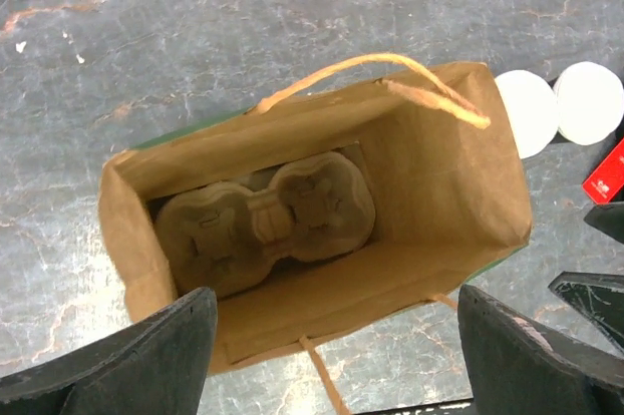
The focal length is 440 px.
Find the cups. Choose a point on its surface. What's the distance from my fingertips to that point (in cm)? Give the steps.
Where the fingertips would meet: pixel (335, 296), depth ≈ 14.9 cm
Cups: pixel (526, 112), depth ≈ 44.4 cm
Ahead = object depth − fingertip depth = 44.4 − 14.9 = 29.5 cm
Right of the fingertips ≈ 19.2 cm
Down from the fingertips ≈ -15.2 cm
Straight-line distance = √(ahead² + right² + down²) = √(29.5² + 19.2² + (-15.2)²) = 38.3 cm
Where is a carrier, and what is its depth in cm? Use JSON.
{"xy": [265, 226], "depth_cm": 42.7}
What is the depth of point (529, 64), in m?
0.586
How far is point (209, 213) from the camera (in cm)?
42.7
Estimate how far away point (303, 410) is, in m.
0.497
